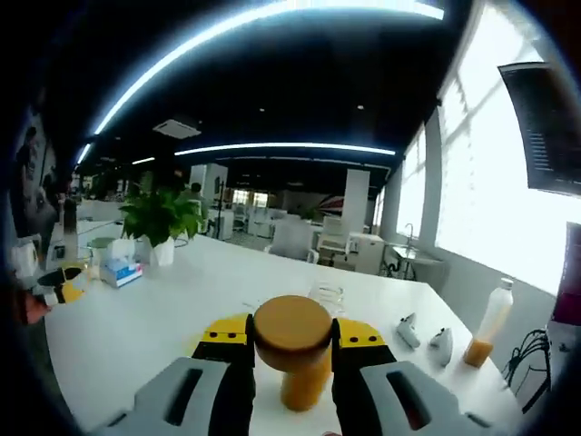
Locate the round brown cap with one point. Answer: 293,331
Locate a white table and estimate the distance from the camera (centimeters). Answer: 163,318, 33.3 cm
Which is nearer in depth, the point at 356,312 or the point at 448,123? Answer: The point at 356,312
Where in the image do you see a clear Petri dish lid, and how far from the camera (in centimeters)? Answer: Not in view
